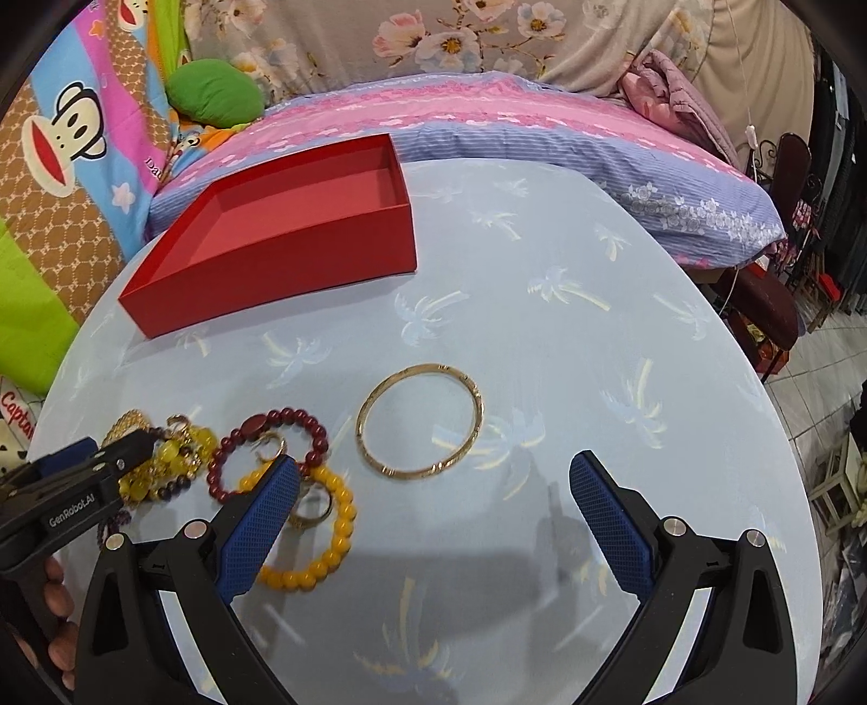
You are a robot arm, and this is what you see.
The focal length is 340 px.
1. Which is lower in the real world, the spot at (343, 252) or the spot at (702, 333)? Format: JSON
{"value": "spot at (702, 333)"}
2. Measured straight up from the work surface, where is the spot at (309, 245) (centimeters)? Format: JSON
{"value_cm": 3.7}
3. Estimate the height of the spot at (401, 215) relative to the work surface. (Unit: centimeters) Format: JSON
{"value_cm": 4.8}
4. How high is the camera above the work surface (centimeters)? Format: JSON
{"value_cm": 13.9}
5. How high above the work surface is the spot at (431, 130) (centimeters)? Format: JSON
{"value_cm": 3.0}
